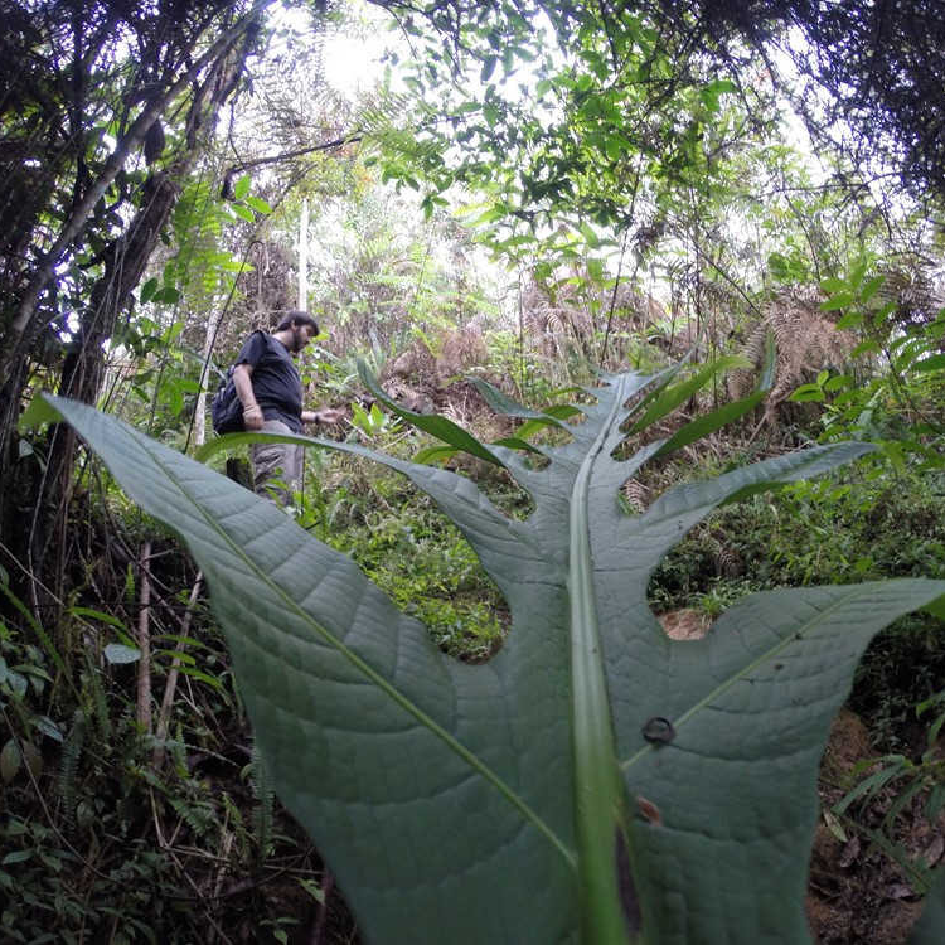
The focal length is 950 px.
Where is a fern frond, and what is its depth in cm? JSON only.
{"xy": [71, 761], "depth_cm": 254.5}
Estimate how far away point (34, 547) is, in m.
2.816
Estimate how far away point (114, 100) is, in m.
2.906
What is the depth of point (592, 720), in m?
1.564
